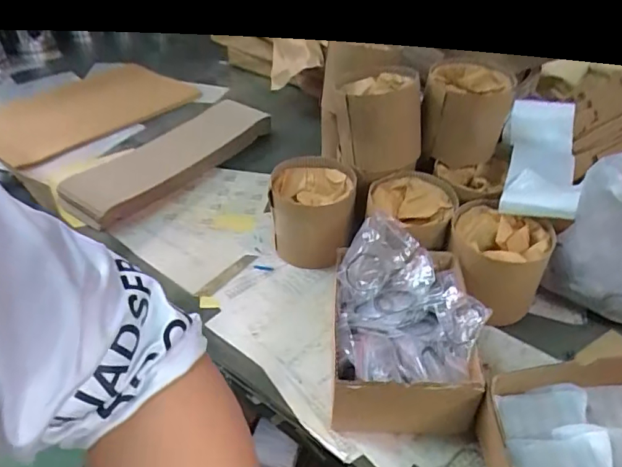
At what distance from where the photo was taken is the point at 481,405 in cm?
46.5

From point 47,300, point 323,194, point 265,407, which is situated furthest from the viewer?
point 323,194

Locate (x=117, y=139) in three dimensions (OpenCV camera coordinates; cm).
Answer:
(-39.9, -19.4, 101.0)

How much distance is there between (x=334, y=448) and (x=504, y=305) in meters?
0.265

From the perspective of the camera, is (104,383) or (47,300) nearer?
(47,300)

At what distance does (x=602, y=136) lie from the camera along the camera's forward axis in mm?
749

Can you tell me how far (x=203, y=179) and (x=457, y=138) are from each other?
0.425 m

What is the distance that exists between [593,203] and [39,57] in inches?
54.52

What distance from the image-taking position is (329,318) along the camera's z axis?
630 mm

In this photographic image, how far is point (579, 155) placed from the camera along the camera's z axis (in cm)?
70.6

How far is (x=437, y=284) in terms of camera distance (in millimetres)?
563

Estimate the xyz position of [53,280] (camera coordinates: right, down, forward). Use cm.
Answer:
(-10.7, 2.0, 20.4)

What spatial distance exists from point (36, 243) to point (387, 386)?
13.73 inches

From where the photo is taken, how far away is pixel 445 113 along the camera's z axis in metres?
0.667

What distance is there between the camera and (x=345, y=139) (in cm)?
71.3

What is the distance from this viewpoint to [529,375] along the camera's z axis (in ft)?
1.558

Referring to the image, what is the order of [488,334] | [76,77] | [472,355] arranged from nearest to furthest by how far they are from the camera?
[472,355] → [488,334] → [76,77]

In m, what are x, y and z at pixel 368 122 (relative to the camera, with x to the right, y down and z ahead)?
(0.085, -0.163, 0.724)

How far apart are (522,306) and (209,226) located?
0.458m

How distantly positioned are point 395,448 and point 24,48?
1.385 m

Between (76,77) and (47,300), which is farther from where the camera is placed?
(76,77)

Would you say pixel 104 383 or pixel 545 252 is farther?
pixel 545 252

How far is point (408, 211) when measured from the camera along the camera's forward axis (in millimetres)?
662
